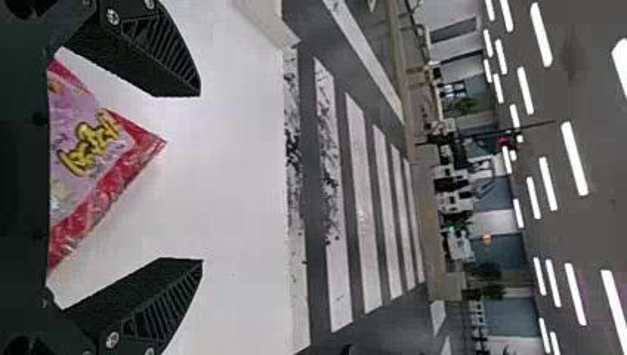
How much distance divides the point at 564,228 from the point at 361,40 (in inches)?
231.76

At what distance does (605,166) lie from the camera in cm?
424.2

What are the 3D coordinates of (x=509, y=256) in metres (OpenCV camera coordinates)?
(7.671, 3.243, 12.821)

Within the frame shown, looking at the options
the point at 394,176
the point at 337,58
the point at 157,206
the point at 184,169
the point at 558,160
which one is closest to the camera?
the point at 157,206

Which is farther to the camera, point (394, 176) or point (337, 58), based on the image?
point (394, 176)

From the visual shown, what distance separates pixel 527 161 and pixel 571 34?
5.541 meters

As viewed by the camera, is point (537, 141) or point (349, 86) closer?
point (349, 86)

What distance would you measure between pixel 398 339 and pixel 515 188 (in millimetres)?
11034

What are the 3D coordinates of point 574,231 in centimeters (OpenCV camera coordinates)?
(486.6, 105.5, 605.2)

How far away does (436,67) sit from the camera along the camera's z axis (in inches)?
547.15

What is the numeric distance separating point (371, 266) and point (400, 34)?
18.534ft

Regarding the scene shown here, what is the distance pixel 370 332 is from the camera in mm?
2987

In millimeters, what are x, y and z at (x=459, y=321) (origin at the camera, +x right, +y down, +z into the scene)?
(4350, 4514, 9875)

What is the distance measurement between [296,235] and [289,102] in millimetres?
938

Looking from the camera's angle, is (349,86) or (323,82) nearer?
(323,82)

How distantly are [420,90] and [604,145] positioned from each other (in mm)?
4918

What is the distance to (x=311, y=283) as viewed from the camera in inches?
84.58

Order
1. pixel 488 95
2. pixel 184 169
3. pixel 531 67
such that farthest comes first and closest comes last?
pixel 488 95, pixel 531 67, pixel 184 169

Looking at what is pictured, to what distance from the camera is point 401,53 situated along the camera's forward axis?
691.6cm

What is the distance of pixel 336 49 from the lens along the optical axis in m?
3.450

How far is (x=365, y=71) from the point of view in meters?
4.457

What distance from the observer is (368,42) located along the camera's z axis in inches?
194.90

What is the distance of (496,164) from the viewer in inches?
532.80
